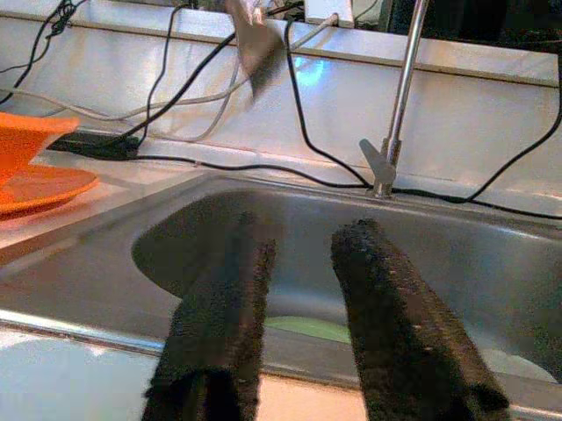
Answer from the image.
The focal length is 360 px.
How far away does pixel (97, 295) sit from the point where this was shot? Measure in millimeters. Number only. 152
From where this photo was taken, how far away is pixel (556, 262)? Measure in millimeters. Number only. 420
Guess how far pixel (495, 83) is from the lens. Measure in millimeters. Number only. 521
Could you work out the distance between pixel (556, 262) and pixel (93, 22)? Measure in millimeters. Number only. 728
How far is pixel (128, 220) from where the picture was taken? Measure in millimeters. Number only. 262
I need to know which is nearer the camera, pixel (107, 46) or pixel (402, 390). pixel (402, 390)
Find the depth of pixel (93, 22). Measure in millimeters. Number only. 545
